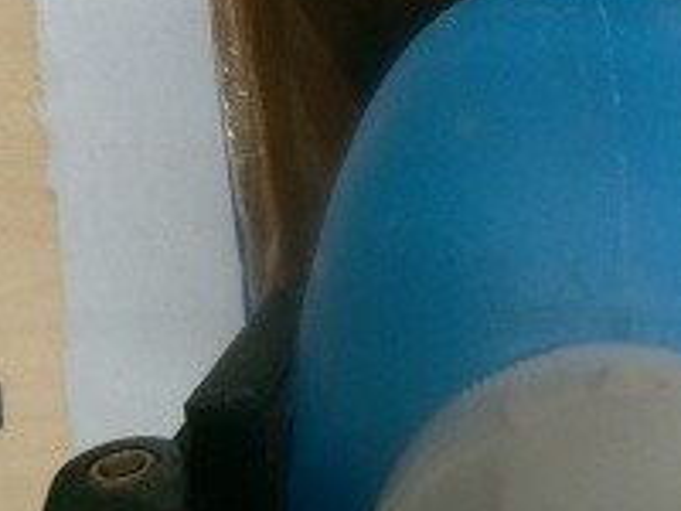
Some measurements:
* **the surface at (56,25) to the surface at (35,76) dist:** 2.2 centimeters.
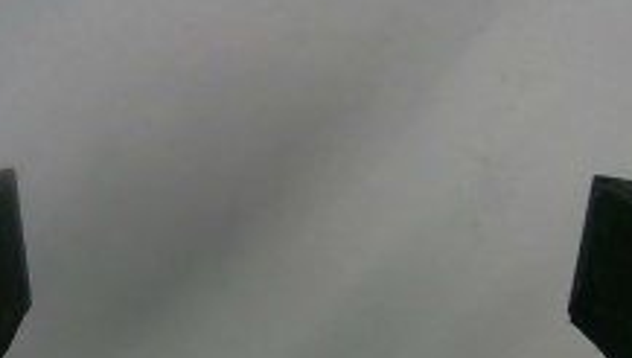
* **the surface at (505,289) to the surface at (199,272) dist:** 9.3 centimeters.
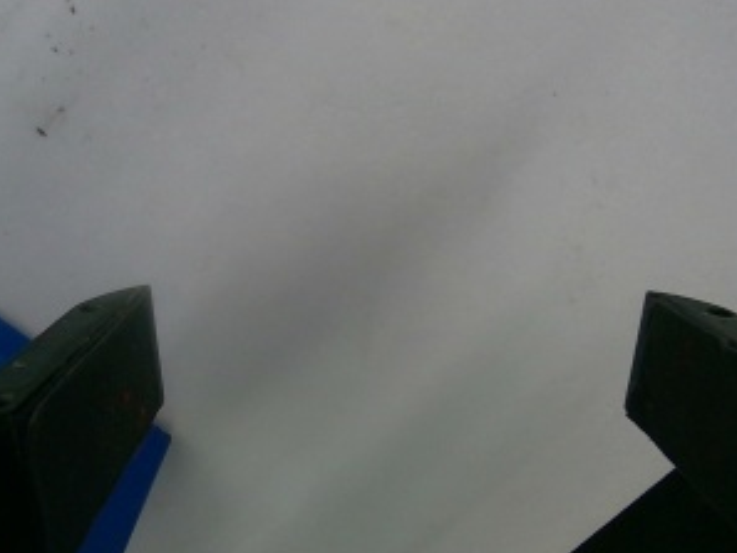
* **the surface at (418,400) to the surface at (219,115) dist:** 11.8 centimeters.
